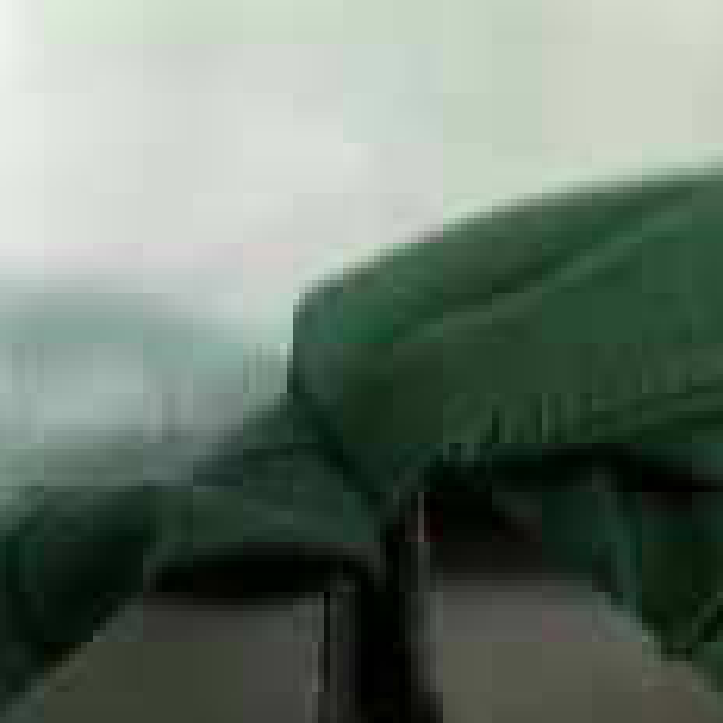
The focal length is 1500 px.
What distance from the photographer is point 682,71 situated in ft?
1.08

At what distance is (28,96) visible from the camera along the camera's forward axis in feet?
0.83

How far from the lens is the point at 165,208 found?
0.27 meters

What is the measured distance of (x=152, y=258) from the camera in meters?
0.27

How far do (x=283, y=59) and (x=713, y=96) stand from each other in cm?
11.0

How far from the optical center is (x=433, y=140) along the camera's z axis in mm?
296

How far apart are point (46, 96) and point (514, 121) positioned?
10.0 centimetres

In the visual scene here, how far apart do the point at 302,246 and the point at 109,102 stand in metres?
0.05

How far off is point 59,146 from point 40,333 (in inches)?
1.26

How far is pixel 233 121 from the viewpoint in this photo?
10.71 inches

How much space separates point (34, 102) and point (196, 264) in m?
0.04

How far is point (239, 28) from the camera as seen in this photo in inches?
10.67

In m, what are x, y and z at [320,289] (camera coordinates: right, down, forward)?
(-0.008, -0.014, 0.285)

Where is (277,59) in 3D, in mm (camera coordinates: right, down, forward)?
(-16, -56, 276)

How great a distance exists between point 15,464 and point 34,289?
0.03 m

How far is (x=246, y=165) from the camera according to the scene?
0.899ft

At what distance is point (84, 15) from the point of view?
255mm

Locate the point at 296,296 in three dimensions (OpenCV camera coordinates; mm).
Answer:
(-12, -12, 284)
